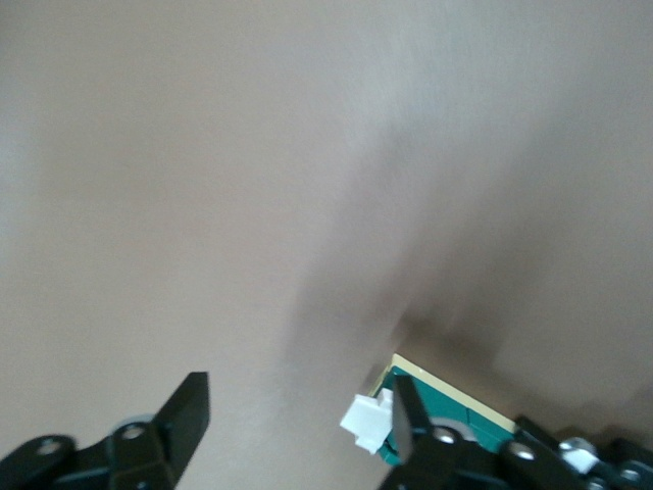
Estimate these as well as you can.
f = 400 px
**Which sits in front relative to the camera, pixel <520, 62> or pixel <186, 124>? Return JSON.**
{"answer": "pixel <520, 62>"}

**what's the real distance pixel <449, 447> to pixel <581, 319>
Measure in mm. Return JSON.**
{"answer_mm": 171}

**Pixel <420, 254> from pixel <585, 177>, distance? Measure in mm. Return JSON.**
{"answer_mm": 98}

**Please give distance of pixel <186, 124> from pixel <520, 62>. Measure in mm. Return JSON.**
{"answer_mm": 205}

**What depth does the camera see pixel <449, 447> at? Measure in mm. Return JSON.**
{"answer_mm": 105}

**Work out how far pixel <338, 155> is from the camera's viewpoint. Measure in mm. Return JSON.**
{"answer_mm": 243}

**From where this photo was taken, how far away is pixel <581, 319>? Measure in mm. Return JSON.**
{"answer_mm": 230}

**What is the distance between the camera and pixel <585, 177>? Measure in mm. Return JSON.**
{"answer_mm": 214}

